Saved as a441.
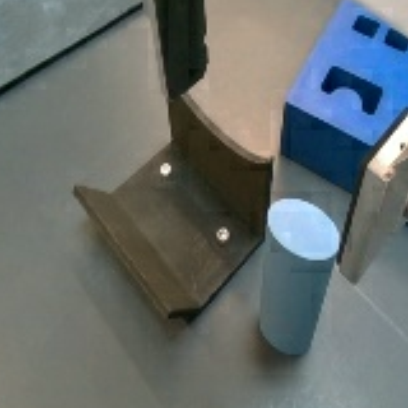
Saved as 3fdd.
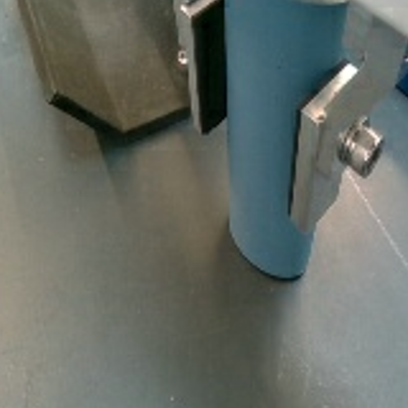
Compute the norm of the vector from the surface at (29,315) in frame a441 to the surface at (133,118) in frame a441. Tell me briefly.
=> The distance is about 175 mm.
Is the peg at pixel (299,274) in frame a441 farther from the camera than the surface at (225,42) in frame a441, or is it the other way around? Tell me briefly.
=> The surface at (225,42) in frame a441 is more distant.
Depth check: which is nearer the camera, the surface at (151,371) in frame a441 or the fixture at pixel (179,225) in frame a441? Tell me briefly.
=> Should be the surface at (151,371) in frame a441.
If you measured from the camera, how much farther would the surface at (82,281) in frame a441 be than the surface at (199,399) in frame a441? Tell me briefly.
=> by 52 mm
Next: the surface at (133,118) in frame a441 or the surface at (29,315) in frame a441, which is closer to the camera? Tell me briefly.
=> Should be the surface at (29,315) in frame a441.
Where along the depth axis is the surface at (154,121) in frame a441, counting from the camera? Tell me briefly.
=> 414 mm.
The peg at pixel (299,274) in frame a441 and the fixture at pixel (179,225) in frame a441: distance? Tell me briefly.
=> Close to 143 mm.
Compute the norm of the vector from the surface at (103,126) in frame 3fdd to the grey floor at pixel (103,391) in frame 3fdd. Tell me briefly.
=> 96 mm
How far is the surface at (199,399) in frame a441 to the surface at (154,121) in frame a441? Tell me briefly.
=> About 219 mm.
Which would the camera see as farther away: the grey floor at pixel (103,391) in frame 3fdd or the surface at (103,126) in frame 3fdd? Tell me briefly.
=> The surface at (103,126) in frame 3fdd sits farther back.
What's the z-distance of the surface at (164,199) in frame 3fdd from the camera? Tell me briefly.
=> It's roughly 200 mm from the lens.
